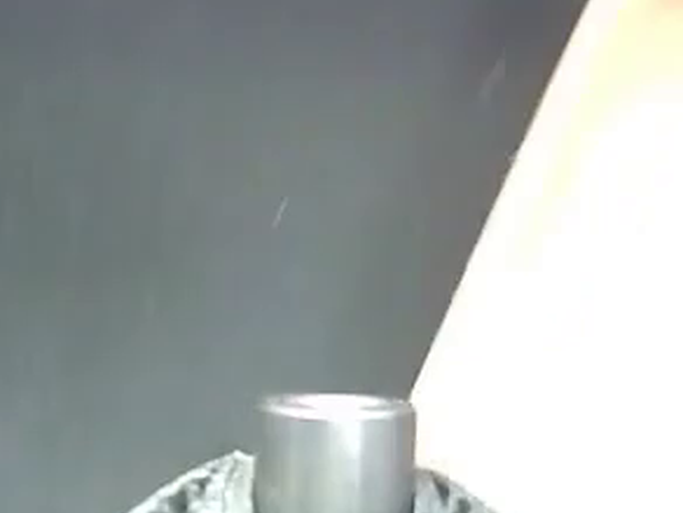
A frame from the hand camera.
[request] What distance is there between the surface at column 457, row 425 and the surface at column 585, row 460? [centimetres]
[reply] 3.1 cm
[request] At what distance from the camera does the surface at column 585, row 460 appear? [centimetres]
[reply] 24.6 cm
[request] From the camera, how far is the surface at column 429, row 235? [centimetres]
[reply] 26.3 cm
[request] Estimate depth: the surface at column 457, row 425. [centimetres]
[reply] 25.3 cm
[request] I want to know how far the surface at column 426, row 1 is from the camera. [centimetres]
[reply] 27.8 cm
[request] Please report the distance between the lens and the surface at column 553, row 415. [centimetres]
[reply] 24.9 cm
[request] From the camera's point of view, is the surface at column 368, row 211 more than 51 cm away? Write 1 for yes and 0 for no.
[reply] 0
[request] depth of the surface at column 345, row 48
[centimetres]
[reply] 27.7 cm
